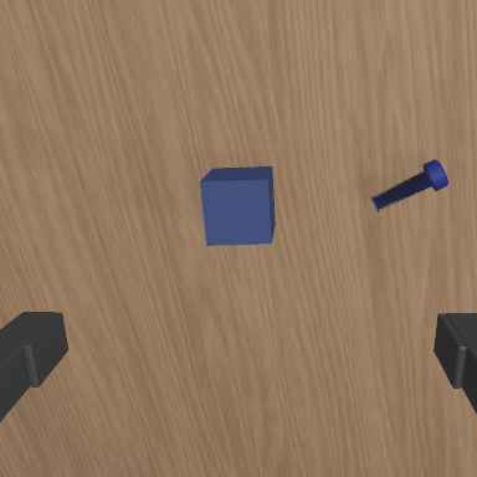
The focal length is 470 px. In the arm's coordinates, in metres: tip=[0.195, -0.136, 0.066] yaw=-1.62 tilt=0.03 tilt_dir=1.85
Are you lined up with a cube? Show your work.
Cube: pixel (239, 205)
Where the gripper would land: (270, 234)
Error right in the picture ≈ -0.010 m
Error up in the picture ≈ 0.021 m
Picture right, in the arm's axes = (cos(yaw), sin(yaw)) = (cos(-1.62), sin(-1.62)) = (-0.049, -0.999)
Picture up, in the arm's axes = (-sin(yaw), cos(yaw)) = (0.999, -0.049)
Move = error right * picture right + error up * picture up = -0.010 * (-0.049, -0.999) + 0.021 * (0.999, -0.049) = (0.021, 0.009) m
Target = tip + move = (0.195, -0.136) + (0.021, 0.009) = (0.216, -0.127) m
Length of the move = sqrt(0.021^2 + 0.009^2) = 0.023 m
Lined up (within 0.02 m)? 0.023 >= 0.02, so no
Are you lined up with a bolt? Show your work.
Bolt: pixel (414, 185)
Where the gripper would land: (270, 234)
Error right in the picture ≈ 0.060 m
Error up in the picture ≈ 0.025 m
Picture right, in the arm's axes = (cos(yaw), sin(yaw)) = (cos(-1.62), sin(-1.62)) = (-0.049, -0.999)
Picture up, in the arm's axes = (-sin(yaw), cos(yaw)) = (0.999, -0.049)
Move = error right * picture right + error up * picture up = 0.060 * (-0.049, -0.999) + 0.025 * (0.999, -0.049) = (0.022, -0.061) m
Target = tip + move = (0.195, -0.136) + (0.022, -0.061) = (0.217, -0.197) m
Length of the move = sqrt(0.022^2 + (-0.061)^2) = 0.065 m
Lined up (within 0.02 m)? 0.065 >= 0.02, so no
